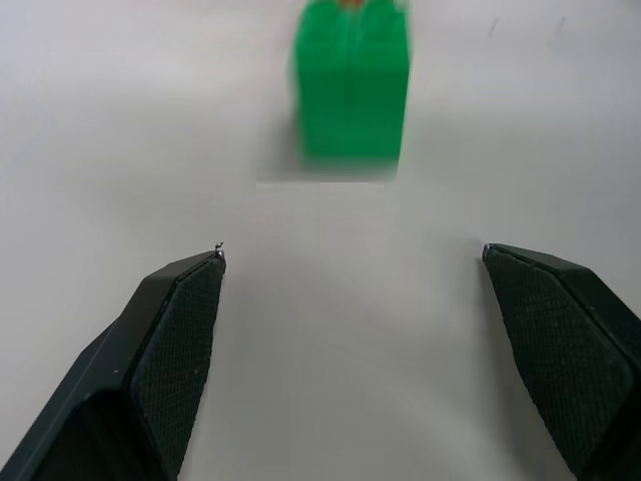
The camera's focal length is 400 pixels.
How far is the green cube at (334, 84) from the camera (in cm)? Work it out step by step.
Actual size ≈ 3.0 cm
Edge pixels: (295, 84), (407, 84)
Size in pixels = 407 - 295 = 112 px
Distance from the camera = focal length * actual size / size in pixels = 400 * 3.0 / 112 = 10.7 cm
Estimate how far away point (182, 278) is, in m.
0.078
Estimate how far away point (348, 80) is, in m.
0.104
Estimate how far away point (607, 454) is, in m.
0.061
